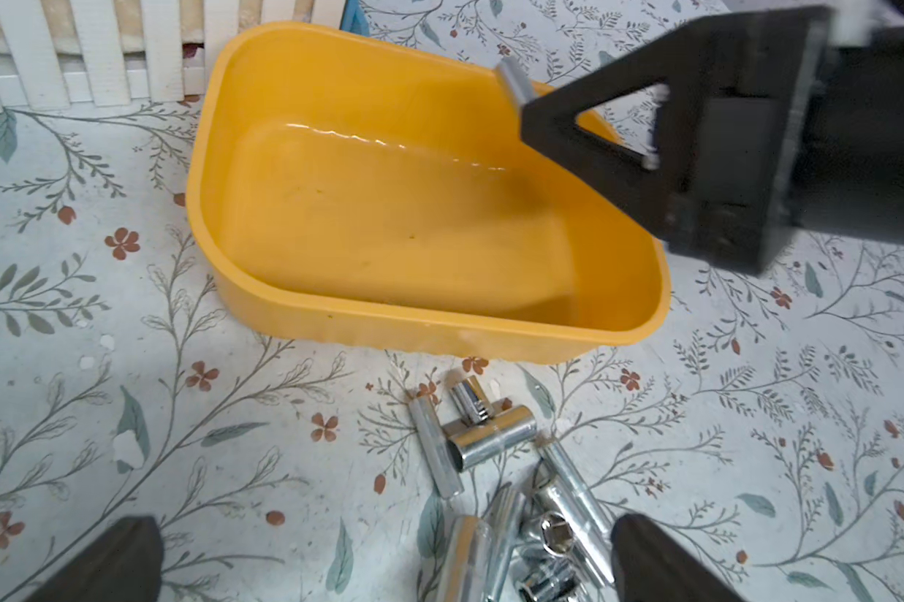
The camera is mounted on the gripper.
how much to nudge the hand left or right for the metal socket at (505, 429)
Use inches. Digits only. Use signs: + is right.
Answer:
+2.1
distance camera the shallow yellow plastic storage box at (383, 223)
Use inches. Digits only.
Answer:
11.6
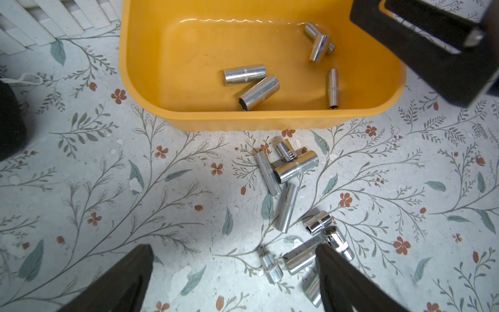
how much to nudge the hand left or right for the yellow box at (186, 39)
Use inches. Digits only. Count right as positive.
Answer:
-2.5
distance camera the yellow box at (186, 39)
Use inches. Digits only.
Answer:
8.3
